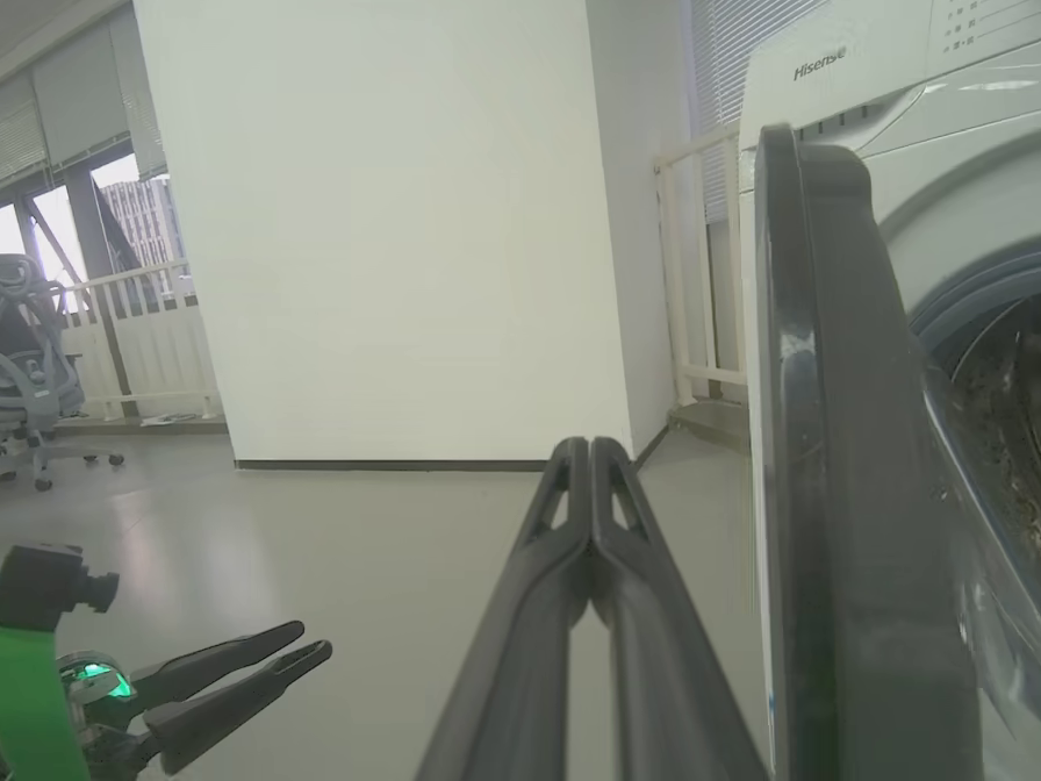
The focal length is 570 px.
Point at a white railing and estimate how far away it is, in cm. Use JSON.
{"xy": [700, 227], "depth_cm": 196.0}
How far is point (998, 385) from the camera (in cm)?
70.5
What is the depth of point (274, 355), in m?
2.412
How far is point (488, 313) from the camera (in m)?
1.989
